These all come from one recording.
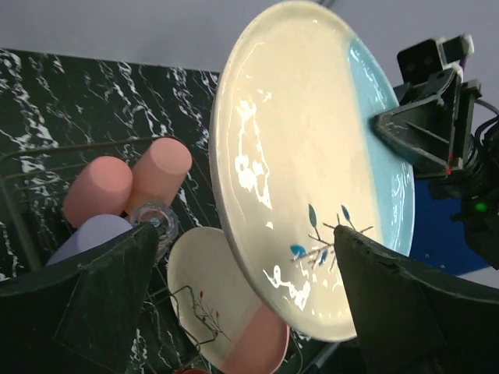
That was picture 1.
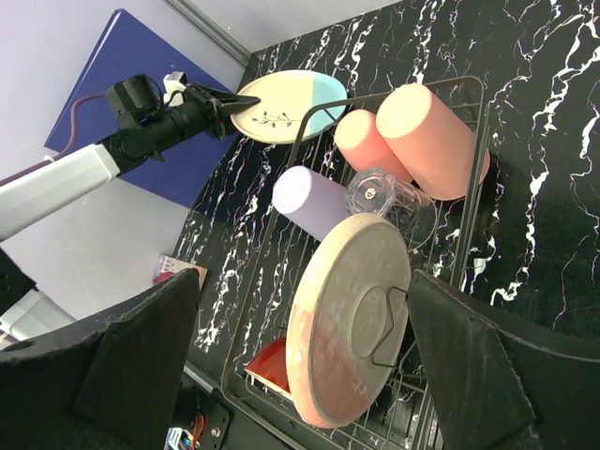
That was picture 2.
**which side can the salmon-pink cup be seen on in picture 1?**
Left

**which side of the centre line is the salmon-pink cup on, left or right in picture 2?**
Right

